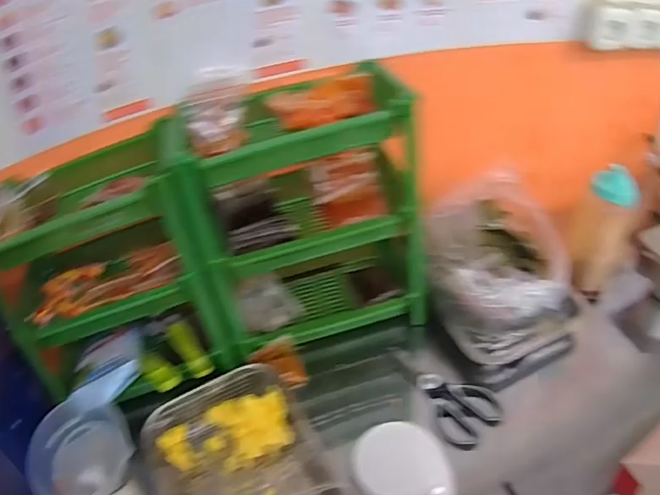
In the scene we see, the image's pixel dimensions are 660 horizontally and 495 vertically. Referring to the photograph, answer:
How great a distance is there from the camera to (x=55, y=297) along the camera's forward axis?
692 mm

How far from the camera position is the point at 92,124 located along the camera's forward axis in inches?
26.26

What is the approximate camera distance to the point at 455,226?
0.787m

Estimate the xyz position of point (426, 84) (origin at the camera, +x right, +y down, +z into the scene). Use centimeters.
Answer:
(14.5, -26.5, 81.1)

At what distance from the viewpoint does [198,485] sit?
617 mm

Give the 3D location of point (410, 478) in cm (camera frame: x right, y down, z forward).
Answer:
(9.0, 28.3, 59.2)

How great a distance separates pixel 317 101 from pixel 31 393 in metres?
0.567

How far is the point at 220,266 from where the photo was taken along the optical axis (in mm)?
649

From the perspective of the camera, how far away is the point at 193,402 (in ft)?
2.231

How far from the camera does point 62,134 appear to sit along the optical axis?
0.647m

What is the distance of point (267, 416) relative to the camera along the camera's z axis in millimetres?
659

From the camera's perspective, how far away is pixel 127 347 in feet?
2.442

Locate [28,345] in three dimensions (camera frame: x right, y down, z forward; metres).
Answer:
(-0.426, 0.117, 0.627)
